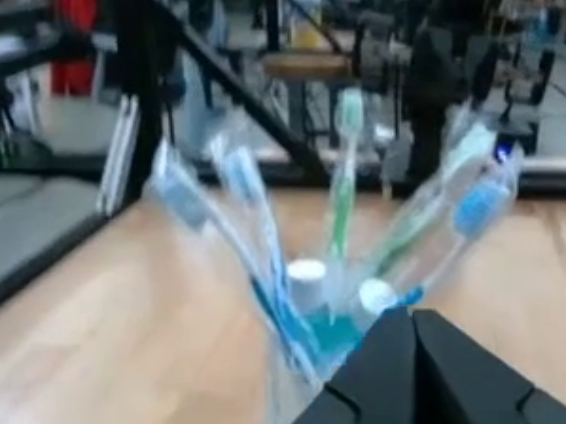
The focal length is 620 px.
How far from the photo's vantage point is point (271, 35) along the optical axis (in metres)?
2.22

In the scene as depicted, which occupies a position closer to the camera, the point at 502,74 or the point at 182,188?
the point at 182,188

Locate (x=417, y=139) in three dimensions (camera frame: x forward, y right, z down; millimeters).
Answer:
(719, 161, -87)

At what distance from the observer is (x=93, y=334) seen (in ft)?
1.57

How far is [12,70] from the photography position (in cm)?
87.6

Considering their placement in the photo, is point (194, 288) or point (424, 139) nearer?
point (194, 288)

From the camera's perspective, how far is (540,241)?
23.58 inches

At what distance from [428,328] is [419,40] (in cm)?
49.2

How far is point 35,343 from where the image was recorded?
1.546 ft

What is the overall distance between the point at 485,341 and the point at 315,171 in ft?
1.25

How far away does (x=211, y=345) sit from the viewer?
45.3cm

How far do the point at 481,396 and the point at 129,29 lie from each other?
2.487 feet

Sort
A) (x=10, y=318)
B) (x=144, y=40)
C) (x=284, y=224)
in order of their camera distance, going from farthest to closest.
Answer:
(x=144, y=40) > (x=284, y=224) > (x=10, y=318)

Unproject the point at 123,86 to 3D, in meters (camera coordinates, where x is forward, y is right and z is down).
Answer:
(0.791, -0.192, -0.154)

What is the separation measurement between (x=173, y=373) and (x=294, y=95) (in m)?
1.76

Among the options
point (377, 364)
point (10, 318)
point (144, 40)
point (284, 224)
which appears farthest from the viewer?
point (144, 40)

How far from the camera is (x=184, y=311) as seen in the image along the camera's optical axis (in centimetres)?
50.4

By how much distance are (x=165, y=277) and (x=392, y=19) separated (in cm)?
31.0

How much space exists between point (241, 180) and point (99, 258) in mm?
313

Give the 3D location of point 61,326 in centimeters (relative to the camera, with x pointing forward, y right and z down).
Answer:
(49.3, -16.8, 8.9)

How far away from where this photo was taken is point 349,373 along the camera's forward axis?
77 mm

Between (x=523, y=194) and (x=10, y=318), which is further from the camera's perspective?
(x=523, y=194)

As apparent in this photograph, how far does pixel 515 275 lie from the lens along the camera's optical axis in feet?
1.74
